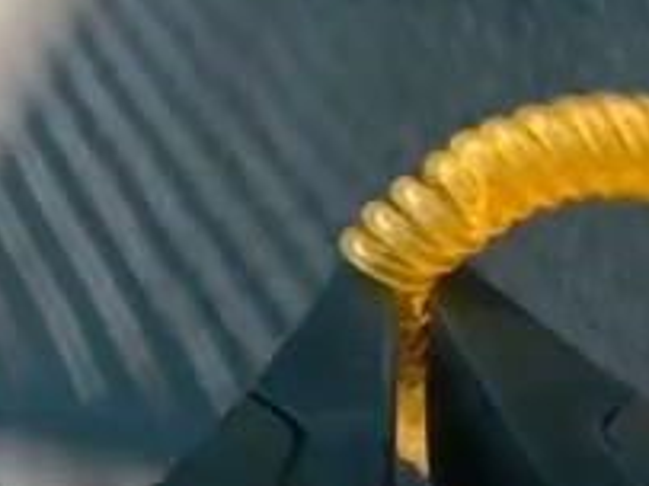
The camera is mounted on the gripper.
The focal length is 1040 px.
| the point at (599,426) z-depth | 7 cm |
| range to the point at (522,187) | 10 cm |
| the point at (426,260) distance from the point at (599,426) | 3 cm |
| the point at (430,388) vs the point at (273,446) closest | The point at (273,446) |
